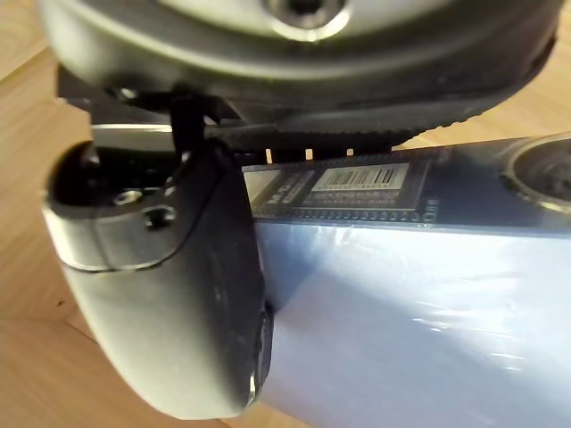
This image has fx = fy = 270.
Depth reading at the spot at pixel (509, 335) (m)? Leave out the unit.
Answer:
0.069
I'd like the distance from the camera to the spot at pixel (394, 283). (Unit: m) Leave out the unit.
Answer:
0.073
How long would a straight line from the spot at pixel (432, 346) to the spot at pixel (509, 335) be (m)? Leave out the unit.
Answer:
0.020
depth of the spot at pixel (221, 374)
(Unit: m) Leave out the unit.
Answer:
0.070
